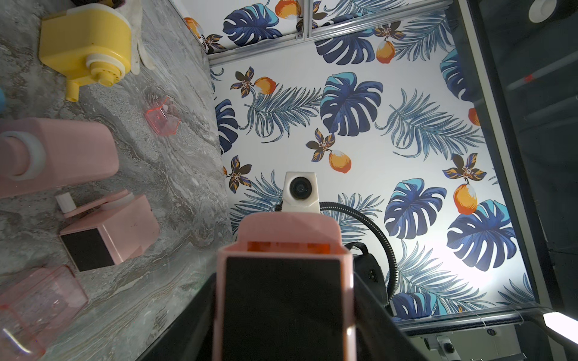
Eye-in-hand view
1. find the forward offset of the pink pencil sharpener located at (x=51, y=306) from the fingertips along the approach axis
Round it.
around 5cm
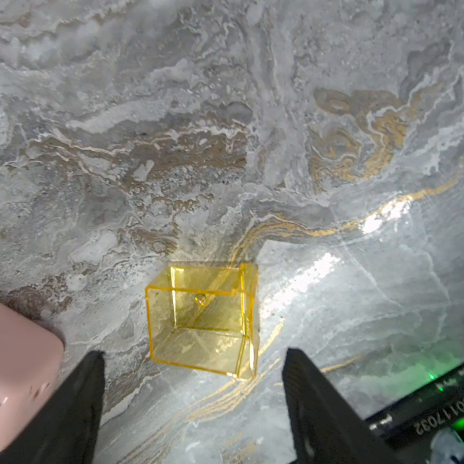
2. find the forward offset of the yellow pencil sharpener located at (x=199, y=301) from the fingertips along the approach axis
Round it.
around 8cm
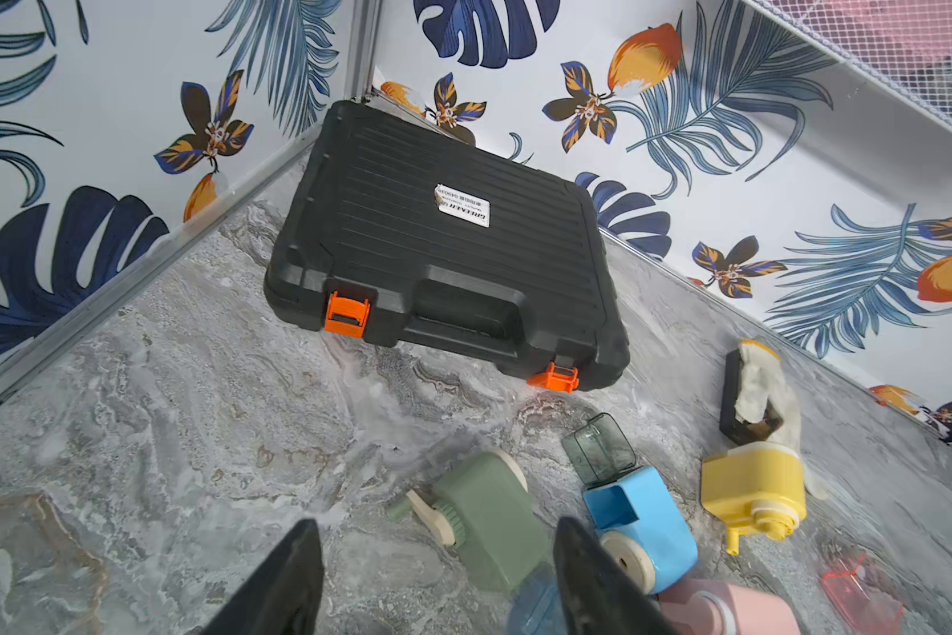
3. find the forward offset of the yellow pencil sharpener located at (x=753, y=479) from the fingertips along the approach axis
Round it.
around 21cm
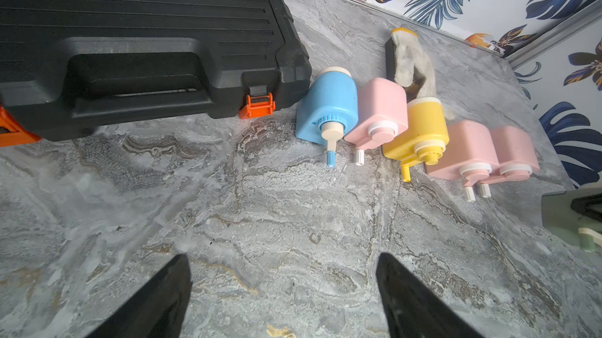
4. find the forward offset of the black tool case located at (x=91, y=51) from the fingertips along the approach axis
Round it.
around 14cm
